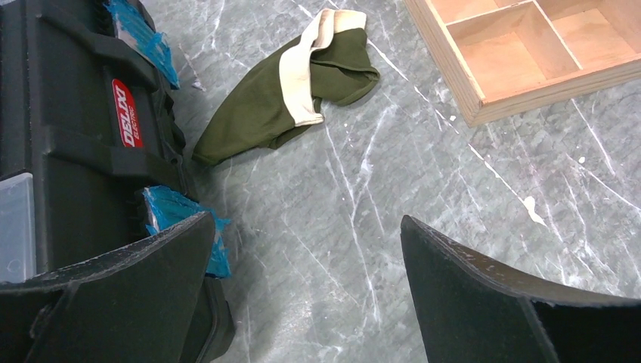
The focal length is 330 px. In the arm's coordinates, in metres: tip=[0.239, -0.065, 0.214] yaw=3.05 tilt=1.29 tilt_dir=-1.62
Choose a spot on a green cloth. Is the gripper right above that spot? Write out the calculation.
Green cloth: pixel (252, 121)
Spot straight below the gripper: (337, 277)
Gap right in the image ≈ -0.096 m
Gap up in the image ≈ 0.174 m
Image right, in the arm's axes = (cos(yaw), sin(yaw)) = (cos(3.05), sin(3.05)) = (-0.996, 0.091)
Image up, in the arm's axes = (-sin(yaw), cos(yaw)) = (-0.091, -0.996)
Move = gap right × image right + gap up × image up = -0.096 × (-0.996, 0.091) + 0.174 × (-0.091, -0.996) = (0.080, -0.182) m
Goal = tip + move = (0.239, -0.065) + (0.080, -0.182) = (0.319, -0.247) m
Distance to move = √(0.080² + (-0.182)²) = 0.199 m
Lined up (within 0.02 m)? 0.199 ≥ 0.02, so no
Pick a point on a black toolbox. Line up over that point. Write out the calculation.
Black toolbox: pixel (92, 140)
Spot straight below the gripper: (337, 277)
Gap right in the image ≈ -0.150 m
Gap up in the image ≈ 0.066 m
Image right, in the arm's axes = (cos(yaw), sin(yaw)) = (cos(3.05), sin(3.05)) = (-0.996, 0.091)
Image up, in the arm's axes = (-sin(yaw), cos(yaw)) = (-0.091, -0.996)
Move = gap right × image right + gap up × image up = -0.150 × (-0.996, 0.091) + 0.066 × (-0.091, -0.996) = (0.143, -0.079) m
Goal = tip + move = (0.239, -0.065) + (0.143, -0.079) = (0.382, -0.144) m
Distance to move = √(0.143² + (-0.079)²) = 0.163 m
Lined up before the move (within 0.02 m)? 0.163 ≥ 0.02, so no
